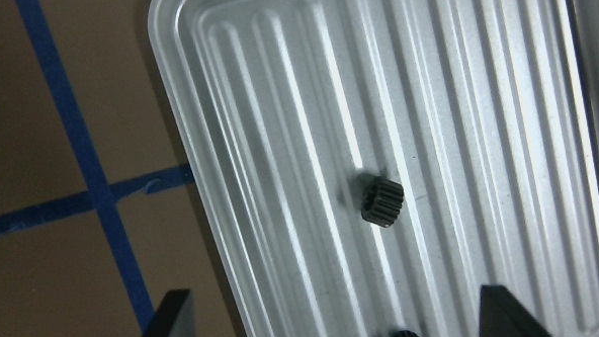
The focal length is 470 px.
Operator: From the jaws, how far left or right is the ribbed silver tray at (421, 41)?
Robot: Right by 1.8 inches
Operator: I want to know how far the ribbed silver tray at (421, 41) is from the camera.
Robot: 8.7 inches
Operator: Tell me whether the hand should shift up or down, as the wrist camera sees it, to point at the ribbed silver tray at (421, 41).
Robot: Up
